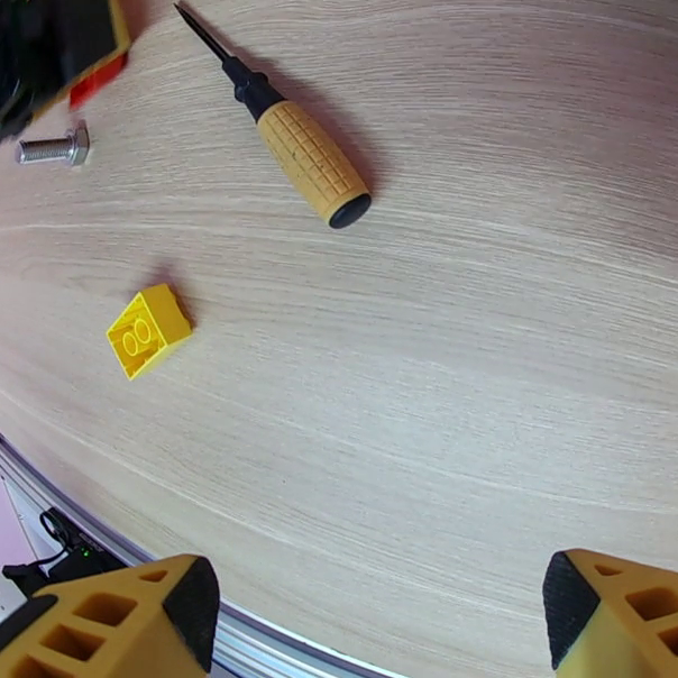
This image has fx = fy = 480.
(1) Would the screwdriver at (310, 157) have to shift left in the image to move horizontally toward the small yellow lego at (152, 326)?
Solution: Yes
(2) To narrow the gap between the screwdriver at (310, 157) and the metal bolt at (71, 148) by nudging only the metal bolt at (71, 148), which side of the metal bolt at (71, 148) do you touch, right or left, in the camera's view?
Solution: Left
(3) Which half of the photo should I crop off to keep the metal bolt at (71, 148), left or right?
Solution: Right
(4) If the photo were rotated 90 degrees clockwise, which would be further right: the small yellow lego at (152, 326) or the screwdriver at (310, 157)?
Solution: The screwdriver
